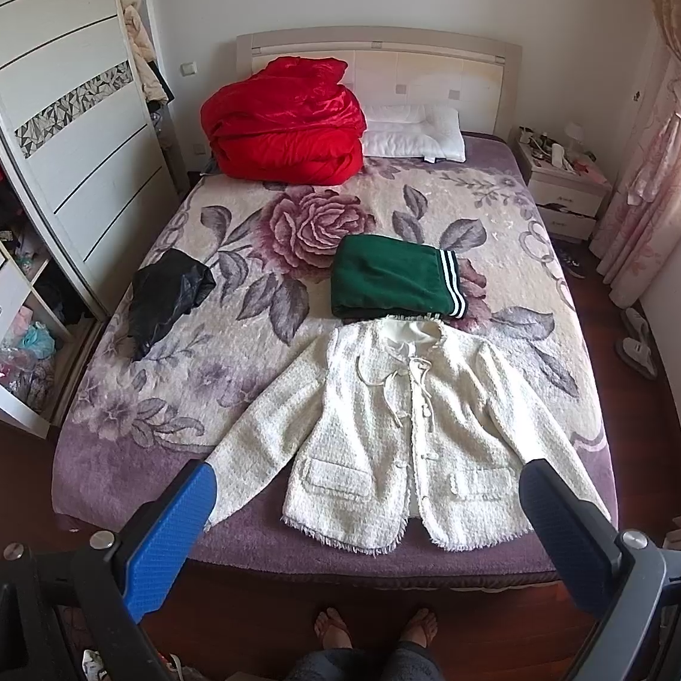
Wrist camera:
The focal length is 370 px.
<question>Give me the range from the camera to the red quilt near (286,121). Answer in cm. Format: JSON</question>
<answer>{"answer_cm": 102.4}</answer>
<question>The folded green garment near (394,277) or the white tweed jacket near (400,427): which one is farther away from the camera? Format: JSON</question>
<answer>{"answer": "folded green garment"}</answer>
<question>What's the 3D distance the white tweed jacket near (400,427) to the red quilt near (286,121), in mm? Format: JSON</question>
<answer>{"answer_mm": 1026}</answer>
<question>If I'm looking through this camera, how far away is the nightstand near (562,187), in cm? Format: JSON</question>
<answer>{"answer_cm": 134.6}</answer>
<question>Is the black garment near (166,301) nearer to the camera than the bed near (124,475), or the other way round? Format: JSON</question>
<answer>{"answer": "bed"}</answer>
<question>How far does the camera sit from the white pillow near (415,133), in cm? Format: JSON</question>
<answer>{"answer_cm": 128.1}</answer>
